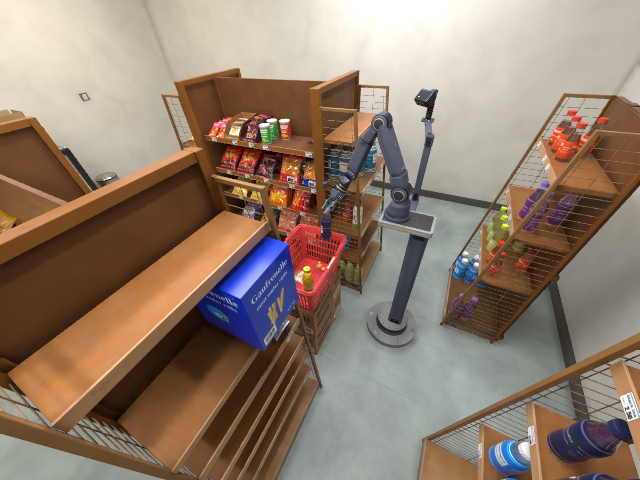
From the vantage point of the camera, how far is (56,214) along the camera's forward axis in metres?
0.467

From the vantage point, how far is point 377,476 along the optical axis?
1256 mm

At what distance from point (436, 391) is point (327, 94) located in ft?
6.150

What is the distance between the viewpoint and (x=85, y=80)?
2.971 metres

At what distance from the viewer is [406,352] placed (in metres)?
1.711

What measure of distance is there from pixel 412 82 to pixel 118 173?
4.026 meters

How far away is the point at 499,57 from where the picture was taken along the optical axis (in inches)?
82.83

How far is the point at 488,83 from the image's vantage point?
7.336 ft

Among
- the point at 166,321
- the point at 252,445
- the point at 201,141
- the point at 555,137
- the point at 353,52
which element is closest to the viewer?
the point at 166,321

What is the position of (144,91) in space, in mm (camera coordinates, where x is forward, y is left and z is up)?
(3547, 2533, 2143)

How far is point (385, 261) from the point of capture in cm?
235.6

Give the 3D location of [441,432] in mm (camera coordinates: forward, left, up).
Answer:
(1148, -567, -899)

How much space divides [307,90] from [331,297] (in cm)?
133.7

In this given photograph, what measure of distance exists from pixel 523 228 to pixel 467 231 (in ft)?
4.921

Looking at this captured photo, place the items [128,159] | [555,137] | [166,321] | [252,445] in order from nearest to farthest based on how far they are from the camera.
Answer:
[166,321], [252,445], [555,137], [128,159]

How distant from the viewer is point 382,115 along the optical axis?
97.9cm

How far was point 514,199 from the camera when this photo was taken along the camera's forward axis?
1466mm

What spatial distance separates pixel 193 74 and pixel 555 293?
16.426 feet

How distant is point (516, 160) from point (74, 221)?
10.767ft

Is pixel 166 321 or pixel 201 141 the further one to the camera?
pixel 201 141

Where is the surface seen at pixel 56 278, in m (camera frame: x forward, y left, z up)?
(0.494, 0.529, -0.077)

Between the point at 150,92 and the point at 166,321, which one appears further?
the point at 150,92

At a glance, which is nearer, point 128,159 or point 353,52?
point 353,52
